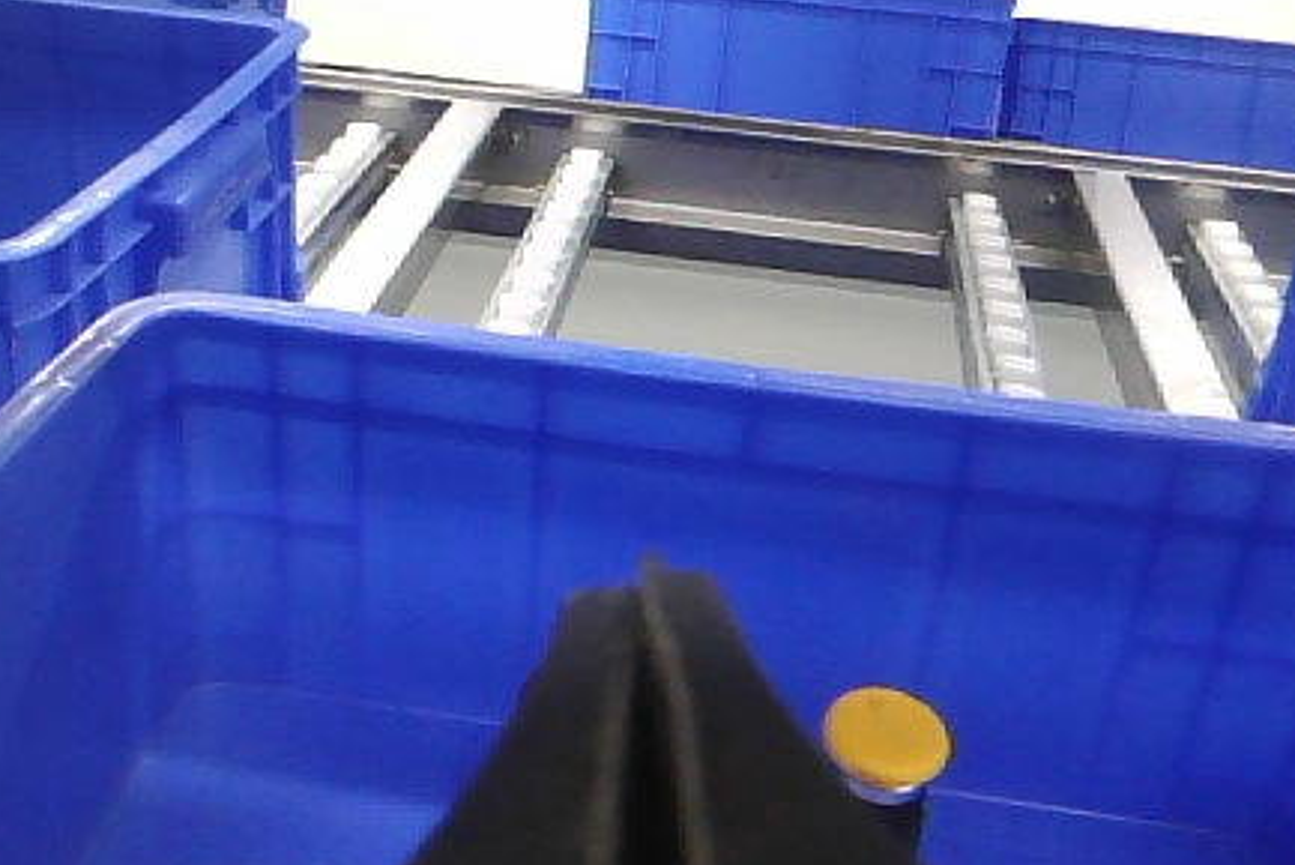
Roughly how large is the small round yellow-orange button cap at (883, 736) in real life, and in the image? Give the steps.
Actual span ≈ 3.7 cm
Edges: (827, 718), (949, 759)
Span in the image = √((949 - 827)² + (759 - 718)²) = 129 px
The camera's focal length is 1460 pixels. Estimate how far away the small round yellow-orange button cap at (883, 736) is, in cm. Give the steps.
Depth = focal length × actual span / span in the image = 1460 × 3.7 / 129 = 41.9 cm
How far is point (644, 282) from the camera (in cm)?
106.4
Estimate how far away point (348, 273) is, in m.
0.85
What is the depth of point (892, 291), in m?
1.10
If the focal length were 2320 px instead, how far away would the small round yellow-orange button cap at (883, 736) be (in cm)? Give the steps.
Depth = focal length × actual span / span in the image = 2320 × 3.7 / 129 = 66.5 cm
